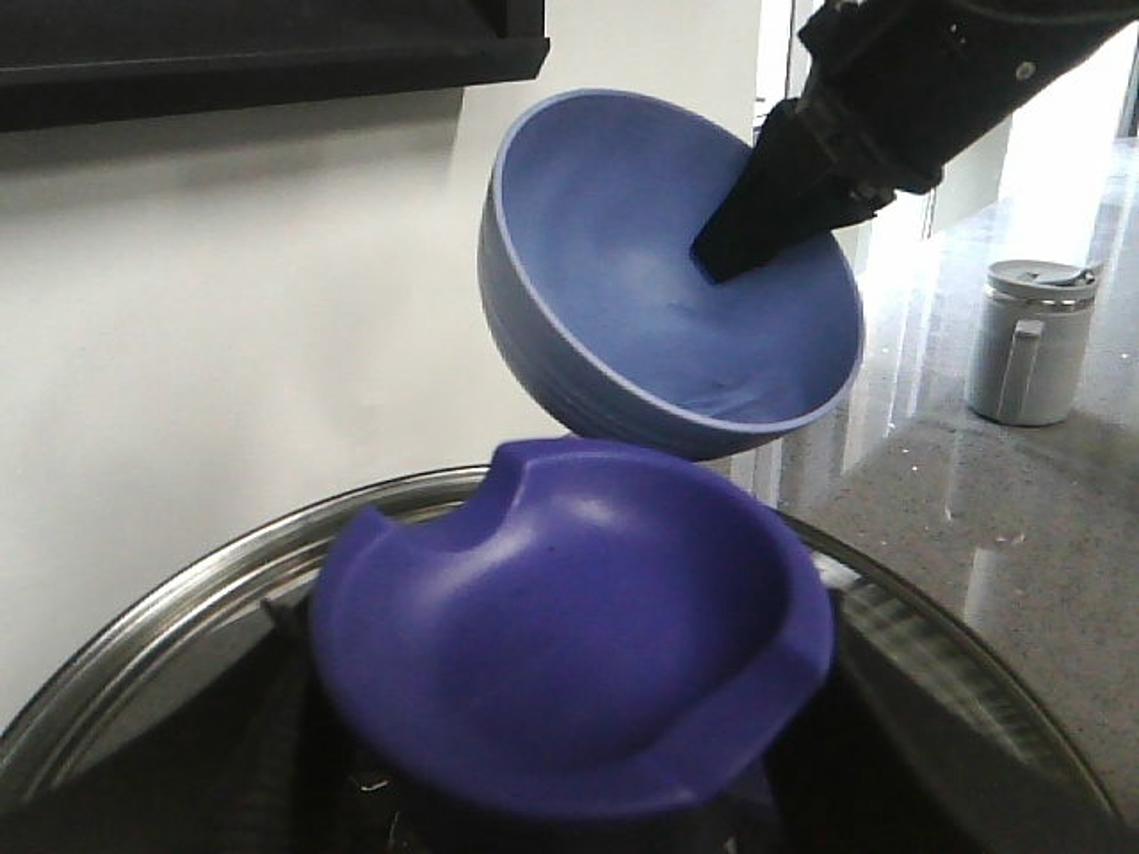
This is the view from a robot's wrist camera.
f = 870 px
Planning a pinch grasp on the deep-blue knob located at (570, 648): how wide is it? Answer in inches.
1.9 in
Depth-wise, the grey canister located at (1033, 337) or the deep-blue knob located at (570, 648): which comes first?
the deep-blue knob
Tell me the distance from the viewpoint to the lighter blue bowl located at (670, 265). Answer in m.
0.353 m
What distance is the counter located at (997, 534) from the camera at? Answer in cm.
61.0 cm
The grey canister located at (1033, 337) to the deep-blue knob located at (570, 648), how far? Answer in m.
0.721 m
